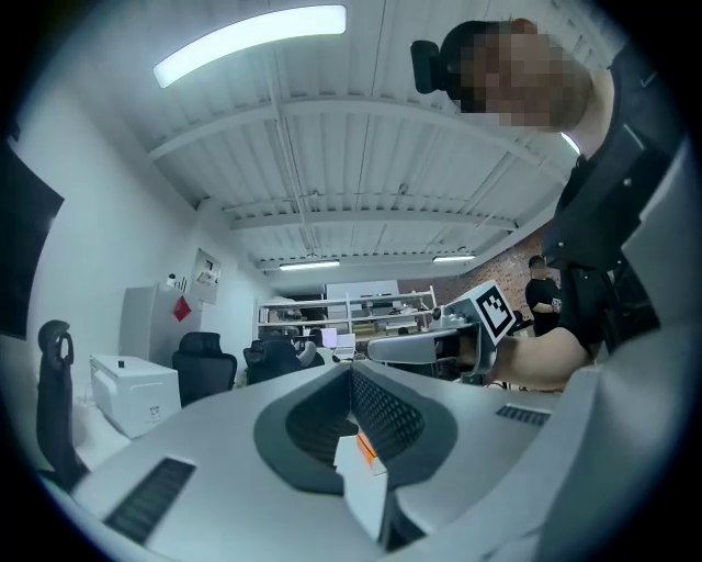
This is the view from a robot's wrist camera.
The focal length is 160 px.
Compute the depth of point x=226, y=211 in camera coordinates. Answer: about 2.80 meters
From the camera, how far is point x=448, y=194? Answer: about 3.19 meters
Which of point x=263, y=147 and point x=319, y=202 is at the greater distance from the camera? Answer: point x=319, y=202
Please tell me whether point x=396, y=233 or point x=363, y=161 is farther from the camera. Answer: point x=396, y=233
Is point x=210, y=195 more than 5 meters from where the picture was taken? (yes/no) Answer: no
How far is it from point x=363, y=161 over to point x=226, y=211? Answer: about 2.89 meters
